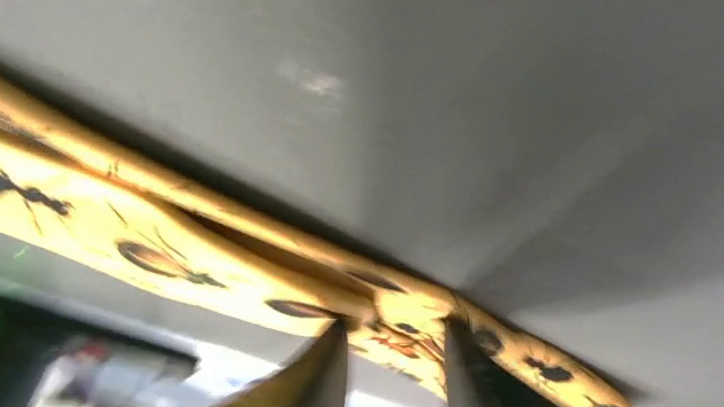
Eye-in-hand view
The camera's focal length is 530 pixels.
[request] Give me the side offset to the fabric seen at (67, 190), measured from the fingertips. Measure in inches. Reply in plain English.
[reply] The side-to-side move that centers the gripper on the fabric seen at (67, 190) is 2.7 in left.
[request] Work out how far the fabric seen at (67, 190) is from the camera's viewpoint. Measure in inches. Reply in plain English.
[reply] The depth of the fabric seen at (67, 190) is 4.2 in.
